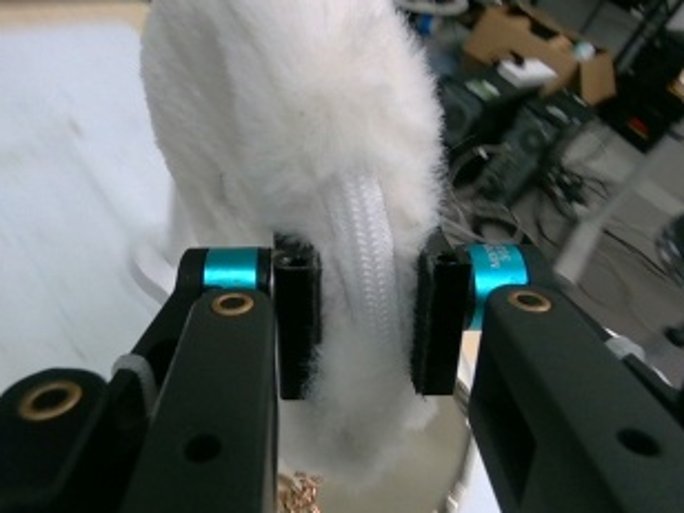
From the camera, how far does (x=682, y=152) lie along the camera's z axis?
1.661m

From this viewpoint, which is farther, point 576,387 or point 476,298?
point 476,298

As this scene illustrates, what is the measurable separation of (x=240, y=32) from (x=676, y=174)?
201.6 cm

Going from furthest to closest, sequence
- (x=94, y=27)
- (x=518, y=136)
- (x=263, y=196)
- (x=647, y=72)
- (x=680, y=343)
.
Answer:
1. (x=647, y=72)
2. (x=518, y=136)
3. (x=680, y=343)
4. (x=94, y=27)
5. (x=263, y=196)

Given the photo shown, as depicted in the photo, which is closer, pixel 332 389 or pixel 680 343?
pixel 332 389

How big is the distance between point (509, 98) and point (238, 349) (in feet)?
5.294

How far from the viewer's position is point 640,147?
2.423 m

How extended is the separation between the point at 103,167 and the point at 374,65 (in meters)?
0.324

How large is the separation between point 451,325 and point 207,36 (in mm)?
89

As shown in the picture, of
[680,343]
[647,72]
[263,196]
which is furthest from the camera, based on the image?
[647,72]

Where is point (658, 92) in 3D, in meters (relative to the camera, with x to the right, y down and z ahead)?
(1.501, -0.783, 2.370)

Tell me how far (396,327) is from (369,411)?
20mm

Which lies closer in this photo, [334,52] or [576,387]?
[576,387]

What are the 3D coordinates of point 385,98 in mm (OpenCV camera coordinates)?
(9, -34, 106)

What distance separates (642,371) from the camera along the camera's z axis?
0.073 meters

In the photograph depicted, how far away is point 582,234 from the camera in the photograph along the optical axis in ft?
5.377

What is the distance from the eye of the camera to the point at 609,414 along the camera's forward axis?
2.21 inches

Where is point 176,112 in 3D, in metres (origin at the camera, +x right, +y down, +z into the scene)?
(-0.048, -0.042, 0.138)

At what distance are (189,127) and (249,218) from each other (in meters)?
0.038

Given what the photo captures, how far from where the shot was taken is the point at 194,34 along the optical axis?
0.392ft

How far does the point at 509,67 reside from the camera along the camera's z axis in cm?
162.3

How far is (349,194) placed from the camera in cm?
10.0

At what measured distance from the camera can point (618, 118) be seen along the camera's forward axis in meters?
2.523
